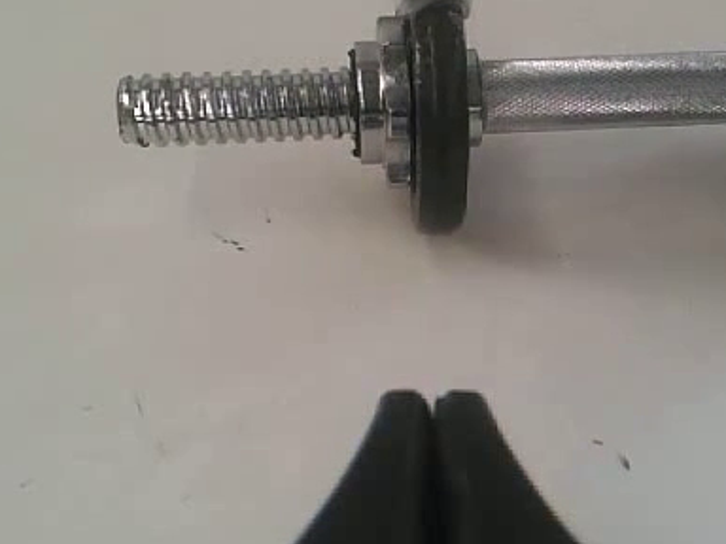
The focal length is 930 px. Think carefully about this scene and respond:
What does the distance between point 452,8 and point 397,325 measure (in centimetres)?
9.9

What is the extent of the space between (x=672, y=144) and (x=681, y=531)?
0.163 metres

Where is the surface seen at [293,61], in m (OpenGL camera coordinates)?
(-0.029, 0.089, -0.391)

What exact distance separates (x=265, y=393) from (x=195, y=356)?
26 millimetres

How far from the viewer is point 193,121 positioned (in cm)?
29.2

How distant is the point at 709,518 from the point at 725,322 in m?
0.070

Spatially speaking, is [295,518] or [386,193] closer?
[295,518]

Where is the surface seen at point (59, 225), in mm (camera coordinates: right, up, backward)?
(-103, 16, -326)

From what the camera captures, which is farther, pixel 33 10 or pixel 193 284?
pixel 33 10

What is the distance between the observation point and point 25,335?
0.295m

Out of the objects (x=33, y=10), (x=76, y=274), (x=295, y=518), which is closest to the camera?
(x=295, y=518)

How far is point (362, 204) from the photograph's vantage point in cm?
33.0

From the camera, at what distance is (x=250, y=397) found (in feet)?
0.911

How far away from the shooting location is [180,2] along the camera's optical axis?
1.392 feet

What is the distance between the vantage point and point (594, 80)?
295mm

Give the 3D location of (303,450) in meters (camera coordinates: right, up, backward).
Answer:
(-0.016, -0.050, -0.265)

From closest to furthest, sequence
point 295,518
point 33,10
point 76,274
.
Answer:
point 295,518 < point 76,274 < point 33,10

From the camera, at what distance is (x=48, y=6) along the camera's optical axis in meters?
0.422

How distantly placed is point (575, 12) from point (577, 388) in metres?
0.211

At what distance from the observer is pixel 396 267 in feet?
1.016

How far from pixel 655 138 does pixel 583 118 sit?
6.9 centimetres

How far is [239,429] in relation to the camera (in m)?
0.271

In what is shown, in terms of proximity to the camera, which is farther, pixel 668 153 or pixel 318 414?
pixel 668 153
